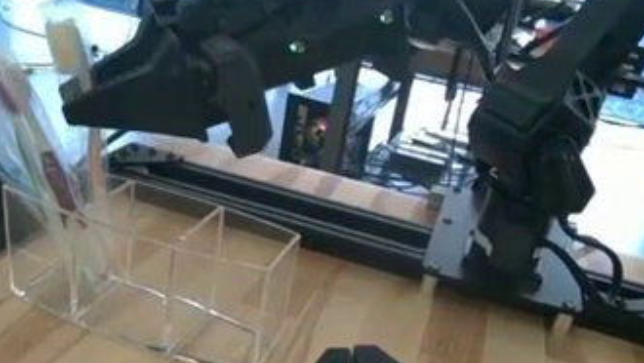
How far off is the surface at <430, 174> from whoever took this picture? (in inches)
Approximately 103.7 in

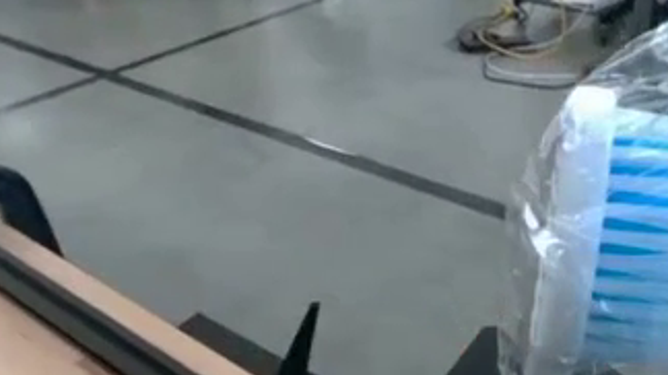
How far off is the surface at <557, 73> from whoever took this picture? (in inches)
Approximately 112.5 in

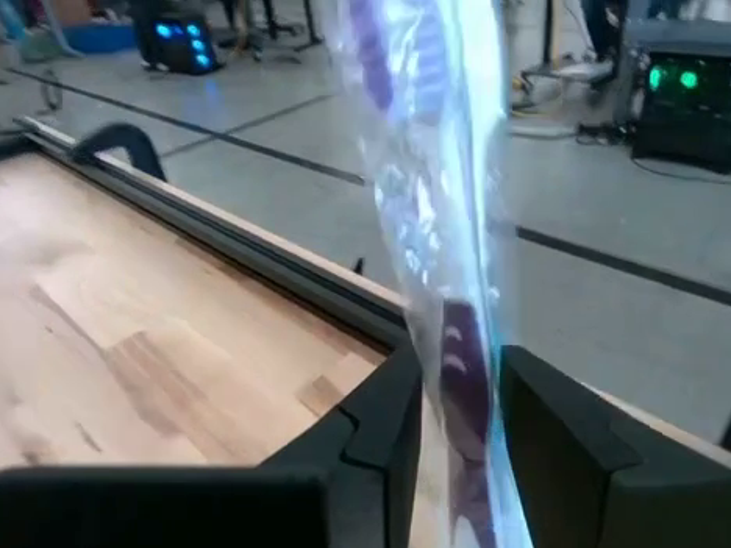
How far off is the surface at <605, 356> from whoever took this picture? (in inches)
Approximately 53.6 in

